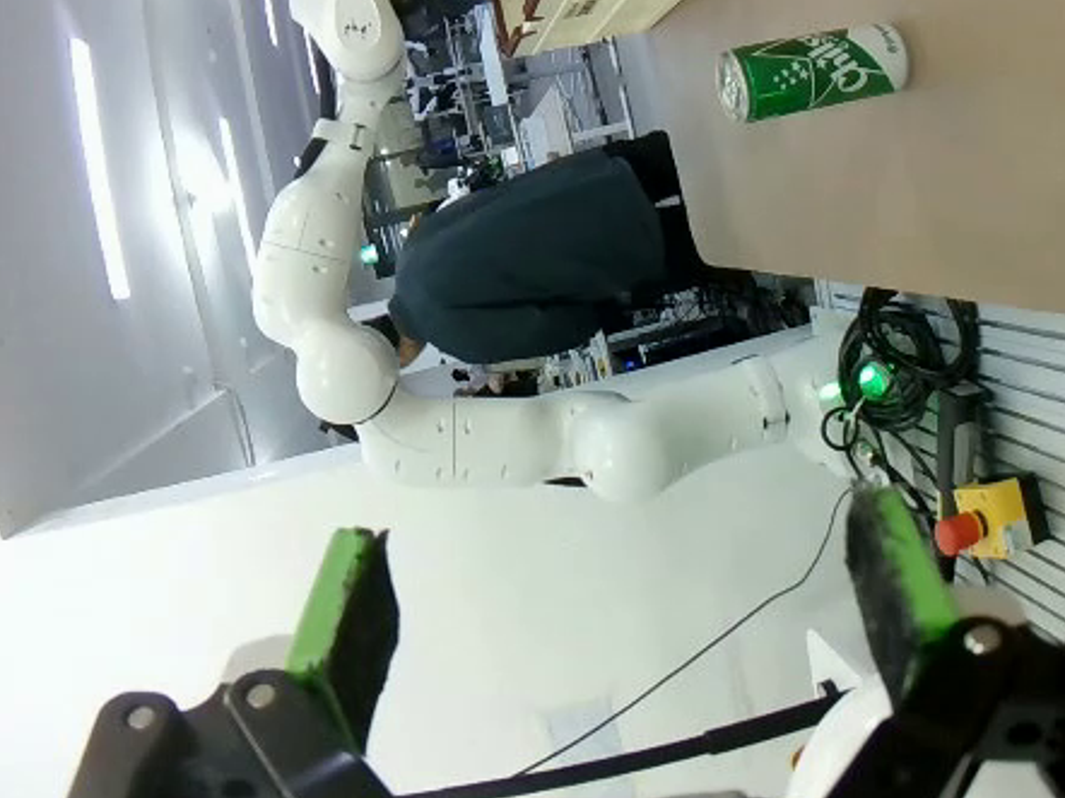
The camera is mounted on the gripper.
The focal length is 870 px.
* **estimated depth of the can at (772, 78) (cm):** 57.6
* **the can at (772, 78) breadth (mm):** 53
